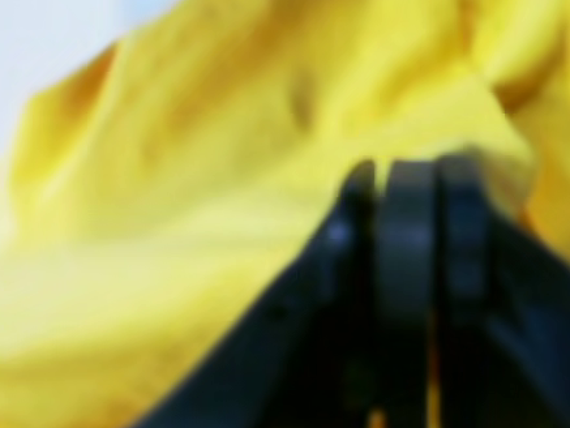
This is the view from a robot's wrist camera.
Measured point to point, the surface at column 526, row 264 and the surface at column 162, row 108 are eight inches apart.
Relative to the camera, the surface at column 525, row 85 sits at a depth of nine inches.
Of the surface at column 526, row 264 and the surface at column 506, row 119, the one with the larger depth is the surface at column 506, row 119.
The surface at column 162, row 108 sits eleven inches from the camera.
